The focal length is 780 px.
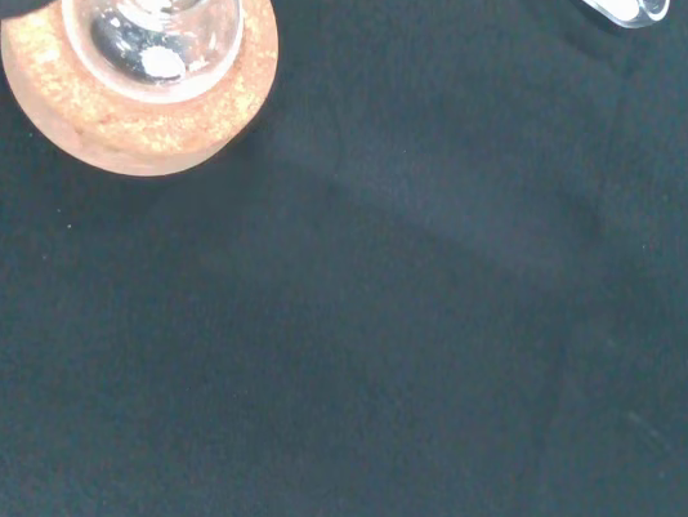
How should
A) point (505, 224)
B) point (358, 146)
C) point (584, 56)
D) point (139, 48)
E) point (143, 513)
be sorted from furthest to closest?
1. point (584, 56)
2. point (505, 224)
3. point (358, 146)
4. point (143, 513)
5. point (139, 48)

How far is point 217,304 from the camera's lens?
10.41 inches

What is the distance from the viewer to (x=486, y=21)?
329 millimetres

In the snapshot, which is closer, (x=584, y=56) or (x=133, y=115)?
(x=133, y=115)

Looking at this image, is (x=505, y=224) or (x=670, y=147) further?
(x=670, y=147)

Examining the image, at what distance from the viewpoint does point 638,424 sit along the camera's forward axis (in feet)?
1.11

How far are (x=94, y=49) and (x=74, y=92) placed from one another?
1.4 cm

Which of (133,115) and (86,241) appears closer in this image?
(133,115)

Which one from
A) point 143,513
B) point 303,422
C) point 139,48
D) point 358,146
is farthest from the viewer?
point 358,146

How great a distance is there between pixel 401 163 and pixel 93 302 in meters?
0.12

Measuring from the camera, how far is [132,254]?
10.02 inches

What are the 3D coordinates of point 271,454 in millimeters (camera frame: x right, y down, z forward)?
(-25, 67, 266)

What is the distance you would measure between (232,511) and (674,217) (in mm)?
238

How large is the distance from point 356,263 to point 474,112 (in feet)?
0.28

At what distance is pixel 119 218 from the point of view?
10.01 inches

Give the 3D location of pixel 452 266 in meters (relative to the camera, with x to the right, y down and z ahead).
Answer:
(0.043, 0.003, 0.307)

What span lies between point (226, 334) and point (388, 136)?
9.9 cm

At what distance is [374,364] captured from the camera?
0.942 ft

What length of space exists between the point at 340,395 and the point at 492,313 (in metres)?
0.07

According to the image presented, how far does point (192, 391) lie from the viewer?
0.844 ft

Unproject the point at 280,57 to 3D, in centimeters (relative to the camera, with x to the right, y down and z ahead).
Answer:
(-2.3, -7.2, 28.6)

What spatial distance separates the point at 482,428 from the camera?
0.30 m

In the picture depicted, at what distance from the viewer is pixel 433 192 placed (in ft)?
1.01
